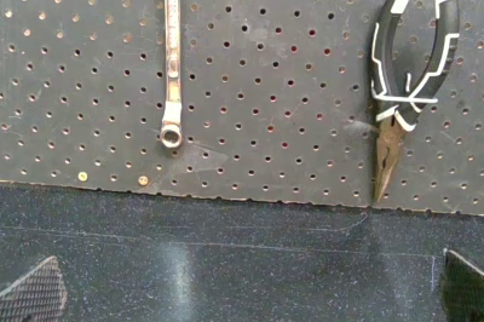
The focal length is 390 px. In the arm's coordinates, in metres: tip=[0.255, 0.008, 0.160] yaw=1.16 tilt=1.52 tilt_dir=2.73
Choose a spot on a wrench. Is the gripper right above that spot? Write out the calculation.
Wrench: at (171, 136)
Spot straight below the gripper: below the picture
Error right in the picture ≈ -0.066 m
Error up in the picture ≈ 0.209 m
Picture right, in the arm's axes = (cos(yaw), sin(yaw)) = (cos(1.16), sin(1.16)) = (0.399, 0.917)
Picture up, in the arm's axes = (-sin(yaw), cos(yaw)) = (-0.917, 0.399)
Move = error right * picture right + error up * picture up = -0.066 * (0.399, 0.917) + 0.209 * (-0.917, 0.399) = (-0.218, 0.023) m
New position = tip + move = (0.255, 0.008) + (-0.218, 0.023) = (0.037, 0.031) m
Length of the move = sqrt((-0.218)^2 + 0.023^2) = 0.219 m
Lined up (within 0.02 m)? 0.219 >= 0.02, so no
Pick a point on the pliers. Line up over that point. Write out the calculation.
Pliers: at (399, 104)
Spot straight below the gripper: below the picture
Error right in the picture ≈ 0.104 m
Error up in the picture ≈ 0.196 m
Picture right, in the arm's axes = (cos(yaw), sin(yaw)) = (cos(1.16), sin(1.16)) = (0.399, 0.917)
Picture up, in the arm's axes = (-sin(yaw), cos(yaw)) = (-0.917, 0.399)
Move = error right * picture right + error up * picture up = 0.104 * (0.399, 0.917) + 0.196 * (-0.917, 0.399) = (-0.138, 0.174) m
New position = tip + move = (0.255, 0.008) + (-0.138, 0.174) = (0.117, 0.182) m
Length of the move = sqrt((-0.138)^2 + 0.174^2) = 0.222 m
Lined up to begin with (within 0.02 m)? 0.222 >= 0.02, so no
